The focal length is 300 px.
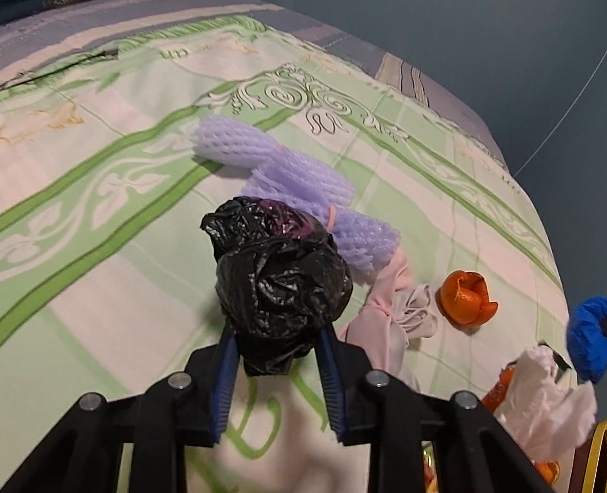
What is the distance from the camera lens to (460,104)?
1.15m

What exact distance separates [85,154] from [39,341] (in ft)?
0.57

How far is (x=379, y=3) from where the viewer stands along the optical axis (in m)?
1.11

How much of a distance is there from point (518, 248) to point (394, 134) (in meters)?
0.27

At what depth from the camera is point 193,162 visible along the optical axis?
0.25m

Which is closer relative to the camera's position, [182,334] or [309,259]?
[309,259]

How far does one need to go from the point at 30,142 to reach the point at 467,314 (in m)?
0.45

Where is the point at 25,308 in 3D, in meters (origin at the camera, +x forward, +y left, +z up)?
(0.117, 0.162, -0.037)

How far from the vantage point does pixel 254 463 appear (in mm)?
130

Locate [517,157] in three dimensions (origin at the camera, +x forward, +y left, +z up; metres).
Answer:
(1.326, -1.222, 0.494)

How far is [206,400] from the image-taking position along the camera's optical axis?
6.9cm

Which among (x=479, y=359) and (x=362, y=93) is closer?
(x=479, y=359)

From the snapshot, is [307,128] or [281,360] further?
[307,128]

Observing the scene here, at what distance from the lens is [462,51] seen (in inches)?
43.96

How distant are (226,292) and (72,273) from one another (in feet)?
0.42

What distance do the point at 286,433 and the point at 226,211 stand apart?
0.13m

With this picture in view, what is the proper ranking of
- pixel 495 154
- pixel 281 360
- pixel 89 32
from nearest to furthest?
pixel 281 360 → pixel 89 32 → pixel 495 154

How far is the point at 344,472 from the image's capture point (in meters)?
0.14

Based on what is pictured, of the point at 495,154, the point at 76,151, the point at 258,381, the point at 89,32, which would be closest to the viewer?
the point at 258,381

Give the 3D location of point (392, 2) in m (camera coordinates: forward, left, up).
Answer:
(1.079, -0.478, 1.212)

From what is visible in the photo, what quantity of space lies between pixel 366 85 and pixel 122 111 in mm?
474

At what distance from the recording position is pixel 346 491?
0.431ft

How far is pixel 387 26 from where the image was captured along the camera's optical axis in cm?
118.3
